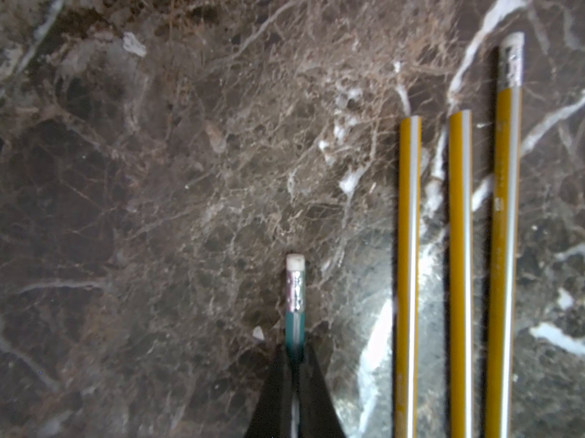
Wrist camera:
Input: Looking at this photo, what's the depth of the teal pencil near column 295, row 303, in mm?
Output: approximately 86 millimetres
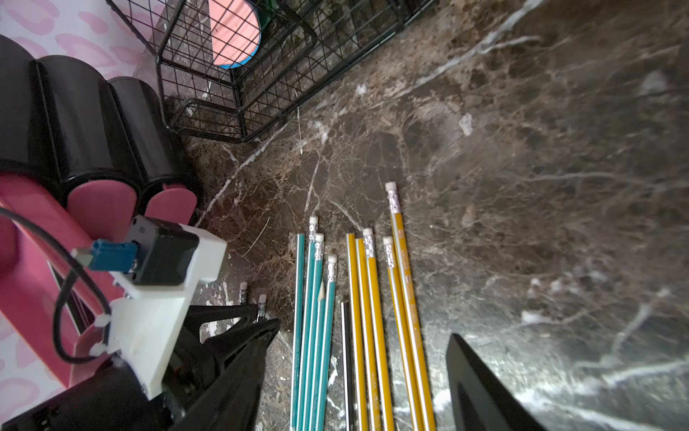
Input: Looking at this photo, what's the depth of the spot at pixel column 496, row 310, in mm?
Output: approximately 133 millimetres
